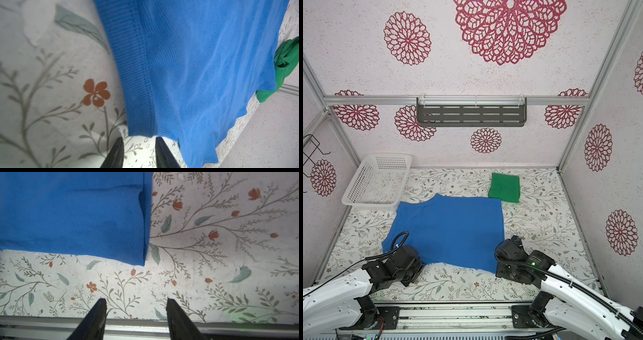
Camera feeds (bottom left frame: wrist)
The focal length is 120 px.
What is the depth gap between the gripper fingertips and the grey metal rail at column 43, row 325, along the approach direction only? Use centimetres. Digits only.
8.0
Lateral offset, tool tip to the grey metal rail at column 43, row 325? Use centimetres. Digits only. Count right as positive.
-19.2
